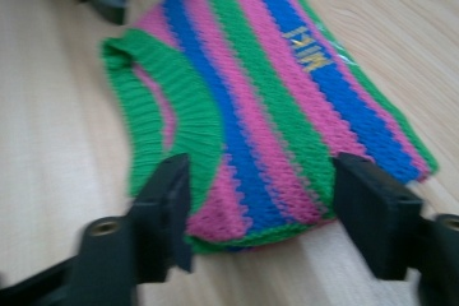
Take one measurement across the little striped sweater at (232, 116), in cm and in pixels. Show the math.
True span ≈ 12.5 cm
Opposite edges: (133, 160), (354, 63)
Span in pixels = sqrt((354 - 133)^2 + (160 - 63)^2) = 241 px
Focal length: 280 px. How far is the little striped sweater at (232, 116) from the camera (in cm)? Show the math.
Distance = focal length * true span / span in pixels = 280 * 12.5 / 241 = 14.5 cm
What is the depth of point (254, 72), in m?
0.149
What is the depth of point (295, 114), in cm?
13.6
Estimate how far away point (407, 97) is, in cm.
17.1
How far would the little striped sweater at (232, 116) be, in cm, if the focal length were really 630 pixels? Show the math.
Distance = focal length * true span / span in pixels = 630 * 12.5 / 241 = 32.7 cm
